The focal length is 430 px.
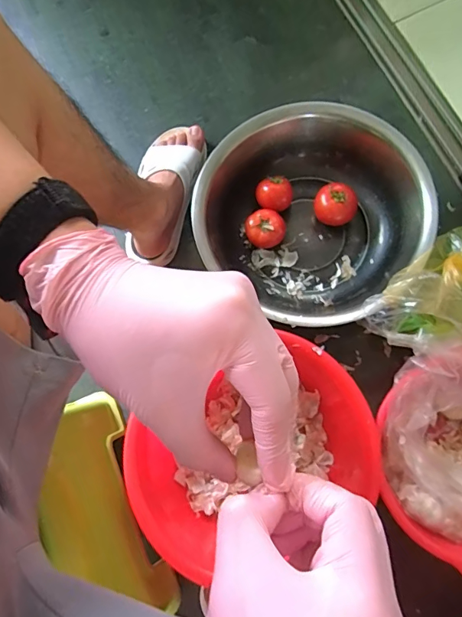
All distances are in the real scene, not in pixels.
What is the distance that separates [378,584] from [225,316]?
0.406 ft

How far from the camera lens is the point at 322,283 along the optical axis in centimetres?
75.6

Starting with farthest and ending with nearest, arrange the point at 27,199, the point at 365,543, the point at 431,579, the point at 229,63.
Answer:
the point at 229,63
the point at 431,579
the point at 27,199
the point at 365,543

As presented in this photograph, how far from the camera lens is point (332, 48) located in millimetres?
883

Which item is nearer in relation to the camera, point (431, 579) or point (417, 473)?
point (417, 473)

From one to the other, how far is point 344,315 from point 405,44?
67.2 cm

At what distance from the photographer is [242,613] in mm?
169

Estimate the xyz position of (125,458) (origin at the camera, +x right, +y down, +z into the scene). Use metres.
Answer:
(-0.146, 0.208, 0.598)

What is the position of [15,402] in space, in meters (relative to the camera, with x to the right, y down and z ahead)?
(-0.185, 0.081, 0.369)

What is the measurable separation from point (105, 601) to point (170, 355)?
0.315 meters

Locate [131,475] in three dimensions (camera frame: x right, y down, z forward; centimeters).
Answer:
(-13.7, 23.0, 59.1)

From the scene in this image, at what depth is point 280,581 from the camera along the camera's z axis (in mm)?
171

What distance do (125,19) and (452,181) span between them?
0.751 metres

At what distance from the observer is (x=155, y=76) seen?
34.58 inches

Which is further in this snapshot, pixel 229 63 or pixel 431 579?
pixel 229 63

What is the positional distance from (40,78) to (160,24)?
689 mm

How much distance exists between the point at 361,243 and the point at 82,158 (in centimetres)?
51.8

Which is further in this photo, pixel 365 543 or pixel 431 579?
pixel 431 579

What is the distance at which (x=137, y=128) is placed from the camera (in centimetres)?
86.9

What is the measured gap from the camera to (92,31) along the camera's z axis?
91.9 cm

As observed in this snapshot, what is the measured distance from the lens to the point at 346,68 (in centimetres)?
86.0

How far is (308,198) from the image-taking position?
2.678ft

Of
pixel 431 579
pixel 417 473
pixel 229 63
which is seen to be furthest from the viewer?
pixel 229 63
